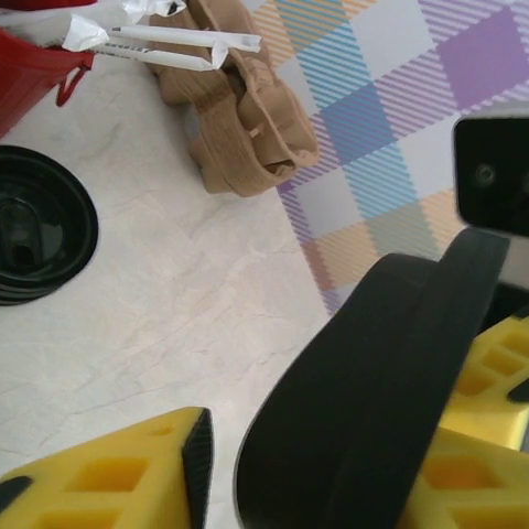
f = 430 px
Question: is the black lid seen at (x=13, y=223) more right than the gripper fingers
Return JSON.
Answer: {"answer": false}

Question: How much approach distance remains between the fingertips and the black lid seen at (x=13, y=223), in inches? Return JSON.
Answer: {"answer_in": 7.3}

